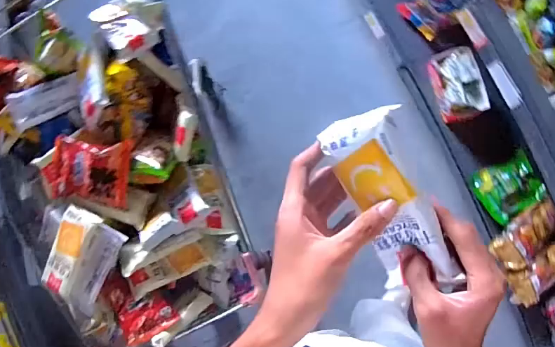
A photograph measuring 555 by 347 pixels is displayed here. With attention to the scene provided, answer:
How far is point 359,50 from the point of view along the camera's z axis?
1339mm

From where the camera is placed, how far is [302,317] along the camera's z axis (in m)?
0.28

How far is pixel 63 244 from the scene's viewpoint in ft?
2.00

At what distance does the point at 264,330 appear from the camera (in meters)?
0.28

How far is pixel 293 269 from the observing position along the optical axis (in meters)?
0.29

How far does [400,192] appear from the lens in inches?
11.22
